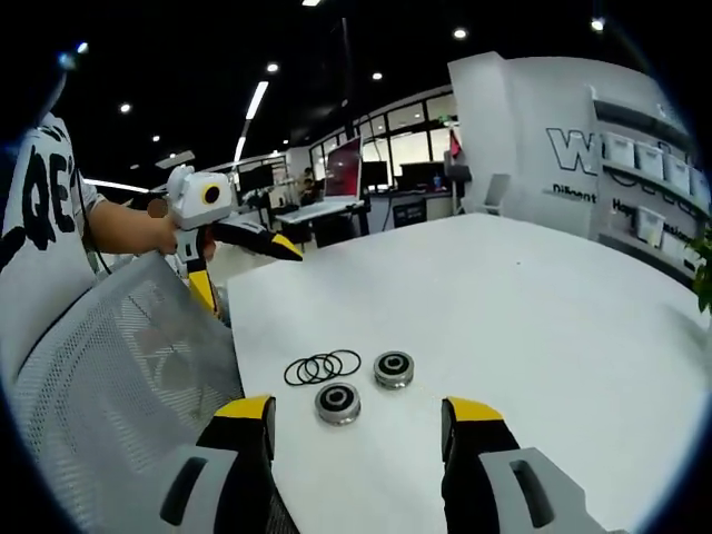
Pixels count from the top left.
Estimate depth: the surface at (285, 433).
0.181 metres
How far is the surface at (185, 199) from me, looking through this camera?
0.207 metres
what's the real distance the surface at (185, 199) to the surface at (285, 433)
0.273 metres
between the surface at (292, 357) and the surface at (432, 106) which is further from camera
The surface at (432, 106)
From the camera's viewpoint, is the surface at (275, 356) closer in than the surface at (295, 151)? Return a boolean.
True
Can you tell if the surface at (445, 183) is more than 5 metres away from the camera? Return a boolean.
False
